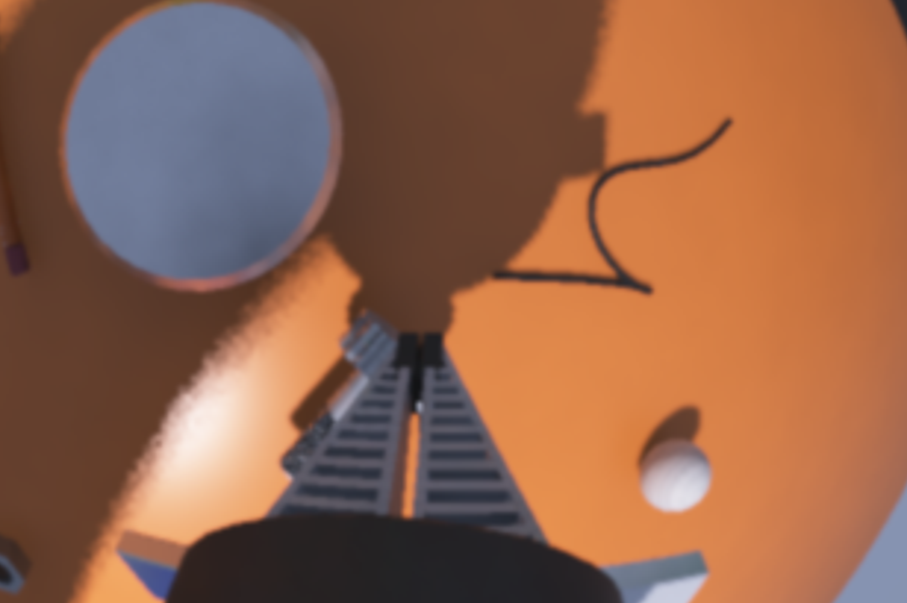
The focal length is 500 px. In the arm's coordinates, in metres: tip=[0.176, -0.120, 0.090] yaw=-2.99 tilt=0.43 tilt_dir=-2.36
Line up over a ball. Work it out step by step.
Ball: at (675, 475)
Going straight down, the gripper lands at: (386, 308)
Error right in the image ≈ 0.132 m
Error up in the image ≈ -0.097 m
Image right, in the arm's axes = (cos(yaw), sin(yaw)) = (cos(-2.99), sin(-2.99)) = (-0.989, -0.151)
Image up, in the arm's axes = (-sin(yaw), cos(yaw)) = (0.151, -0.989)
Move = error right × image right + error up × image up = 0.132 × (-0.989, -0.151) + (-0.097) × (0.151, -0.989) = (-0.145, 0.076) m
New position = tip + move = (0.176, -0.120) + (-0.145, 0.076) = (0.031, -0.044) m
Distance to move = √((-0.145)² + 0.076²) = 0.164 m
Lined up already (within 0.02 m)? 0.164 ≥ 0.02, so no
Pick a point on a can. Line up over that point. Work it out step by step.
Can: at (201, 142)
Going straight down, the gripper lands at: (386, 308)
Error right in the image ≈ -0.059 m
Error up in the image ≈ 0.061 m
Image right, in the arm's axes = (cos(yaw), sin(yaw)) = (cos(-2.99), sin(-2.99)) = (-0.989, -0.151)
Image up, in the arm's axes = (-sin(yaw), cos(yaw)) = (0.151, -0.989)
Move = error right × image right + error up × image up = -0.059 × (-0.989, -0.151) + 0.061 × (0.151, -0.989) = (0.068, -0.051) m
New position = tip + move = (0.176, -0.120) + (0.068, -0.051) = (0.244, -0.171) m
Distance to move = √(0.068² + (-0.051)²) = 0.085 m
Lined up already (within 0.02 m)? 0.085 ≥ 0.02, so no
